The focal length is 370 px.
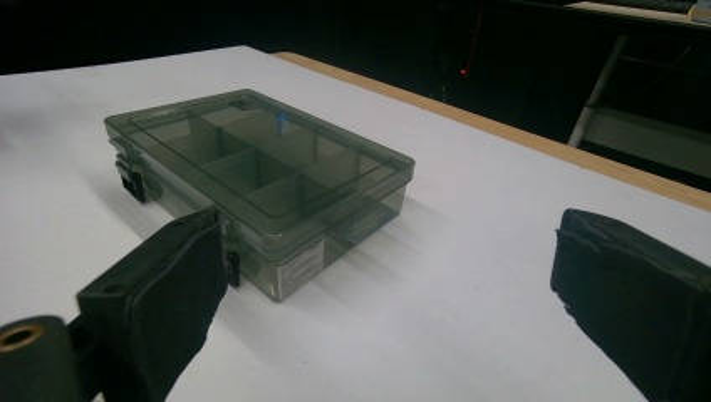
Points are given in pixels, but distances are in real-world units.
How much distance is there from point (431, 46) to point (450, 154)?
1.425 m

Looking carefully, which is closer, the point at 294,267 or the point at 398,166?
the point at 294,267

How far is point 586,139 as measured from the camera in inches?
60.52

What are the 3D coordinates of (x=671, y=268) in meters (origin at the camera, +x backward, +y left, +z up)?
(-0.062, -0.054, -0.012)

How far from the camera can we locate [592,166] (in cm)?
41.2

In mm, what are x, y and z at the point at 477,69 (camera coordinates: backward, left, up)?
(-1817, -610, 657)

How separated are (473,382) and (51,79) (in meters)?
0.577

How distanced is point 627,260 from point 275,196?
0.192 m

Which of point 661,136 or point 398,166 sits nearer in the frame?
point 398,166

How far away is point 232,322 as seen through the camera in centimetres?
19.6

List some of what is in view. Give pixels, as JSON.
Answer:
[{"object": "box", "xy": [260, 180]}]

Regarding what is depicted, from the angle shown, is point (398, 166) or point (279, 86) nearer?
point (398, 166)

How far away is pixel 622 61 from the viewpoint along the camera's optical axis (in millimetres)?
1366

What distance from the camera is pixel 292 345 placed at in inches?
7.39

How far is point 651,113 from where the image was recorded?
1476 millimetres

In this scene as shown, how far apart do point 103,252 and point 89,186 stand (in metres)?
0.086

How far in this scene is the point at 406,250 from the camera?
25.6 cm

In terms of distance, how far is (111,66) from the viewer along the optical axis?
0.521m
